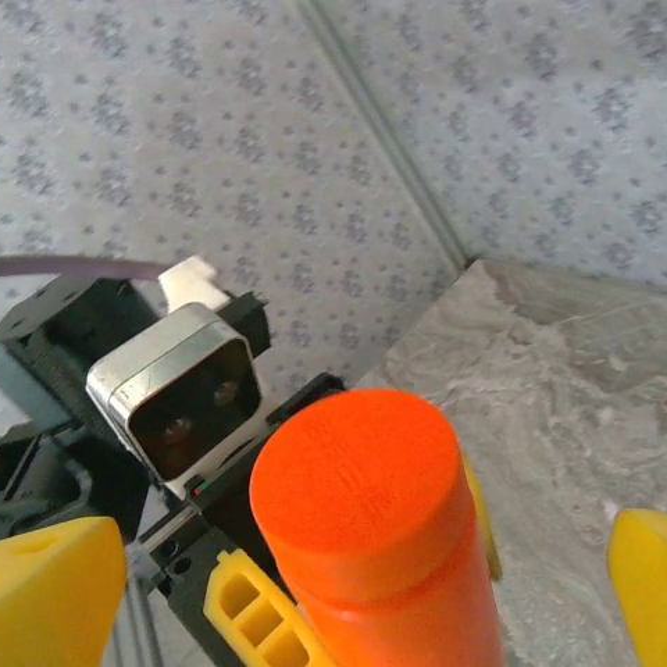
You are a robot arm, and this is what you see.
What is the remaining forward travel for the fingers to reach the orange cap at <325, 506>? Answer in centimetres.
1.2 centimetres.
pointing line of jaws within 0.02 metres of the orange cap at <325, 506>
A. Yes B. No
A
